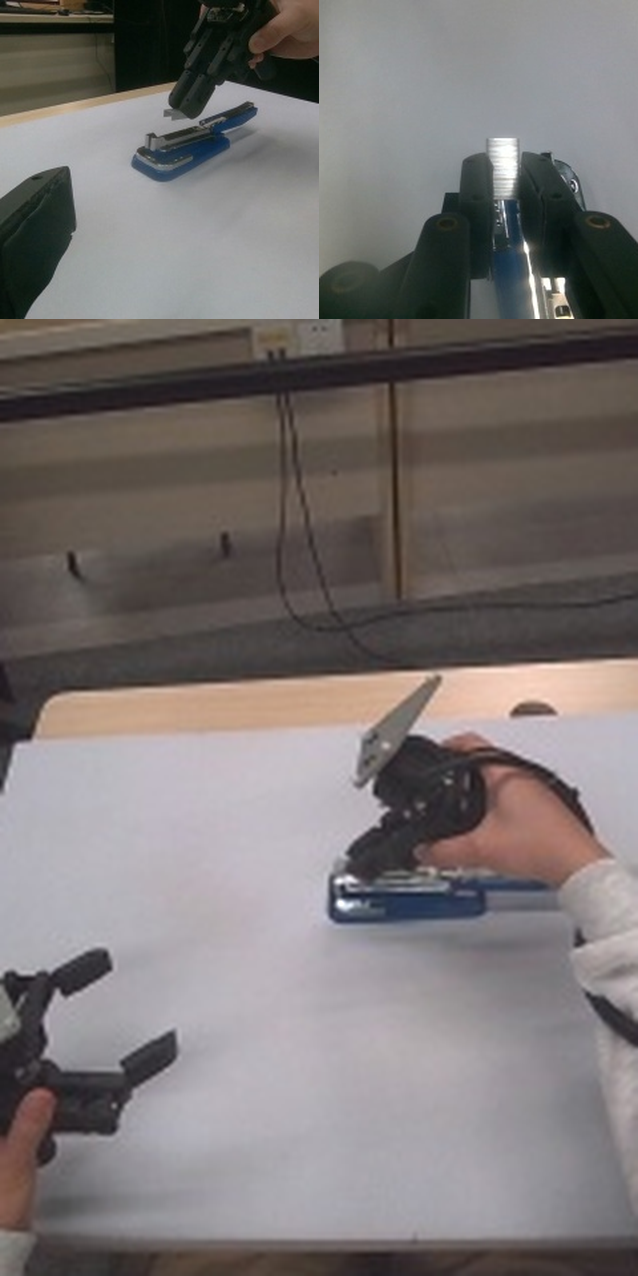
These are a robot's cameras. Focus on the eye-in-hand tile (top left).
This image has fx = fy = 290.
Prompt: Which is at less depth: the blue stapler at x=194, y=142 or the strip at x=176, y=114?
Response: strip

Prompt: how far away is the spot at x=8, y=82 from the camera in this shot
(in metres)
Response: 1.487

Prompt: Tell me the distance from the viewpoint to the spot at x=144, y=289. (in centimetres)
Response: 19.0

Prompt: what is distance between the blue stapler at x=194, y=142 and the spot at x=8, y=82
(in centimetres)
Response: 144.2

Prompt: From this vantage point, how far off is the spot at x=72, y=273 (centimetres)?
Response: 19.9

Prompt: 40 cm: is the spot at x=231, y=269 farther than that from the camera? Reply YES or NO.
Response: NO

